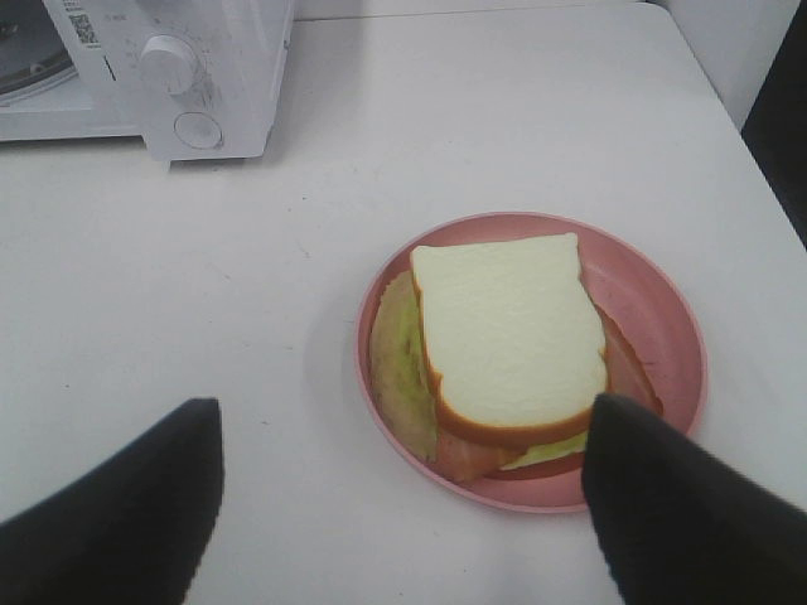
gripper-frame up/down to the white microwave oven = 1.9 inches up.
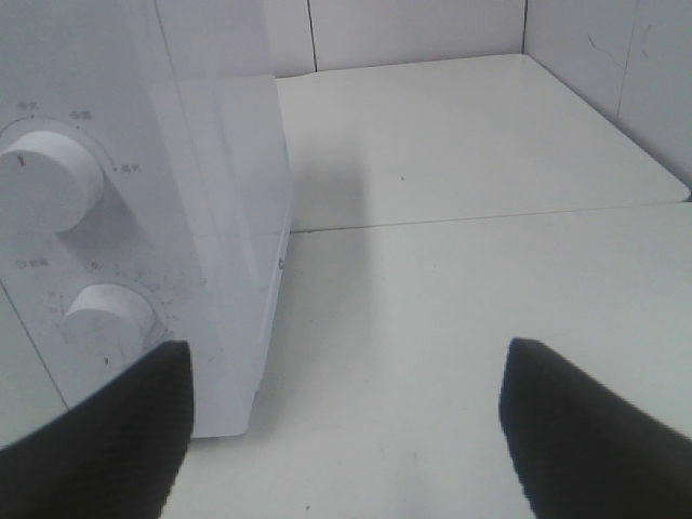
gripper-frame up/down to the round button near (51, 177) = 0.8 inches up.
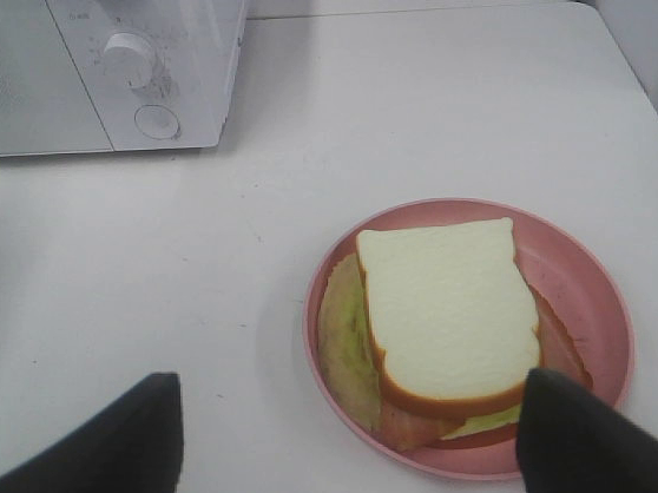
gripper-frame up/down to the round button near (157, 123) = 0.1 inches up.
